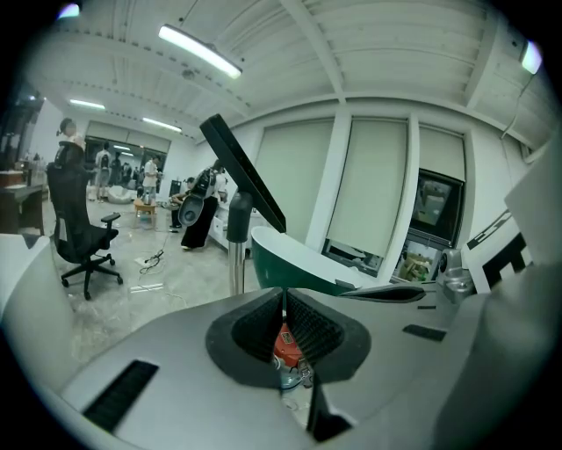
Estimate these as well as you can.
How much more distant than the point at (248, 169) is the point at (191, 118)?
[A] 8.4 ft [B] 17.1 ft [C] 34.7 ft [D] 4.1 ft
A
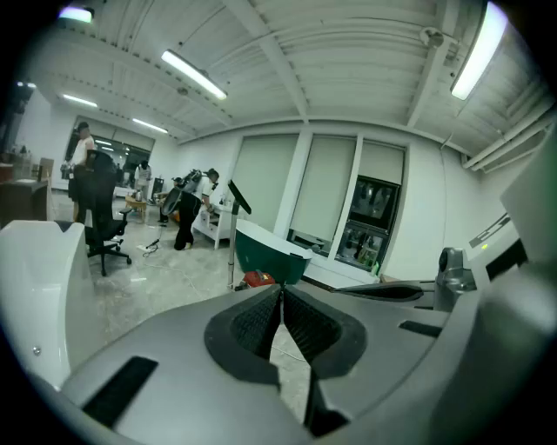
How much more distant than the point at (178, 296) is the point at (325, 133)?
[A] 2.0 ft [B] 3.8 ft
B
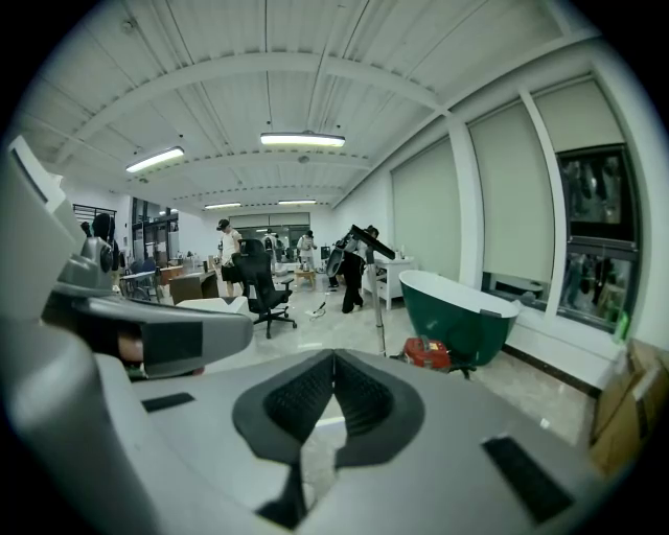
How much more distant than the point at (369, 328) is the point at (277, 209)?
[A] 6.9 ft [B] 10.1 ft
B
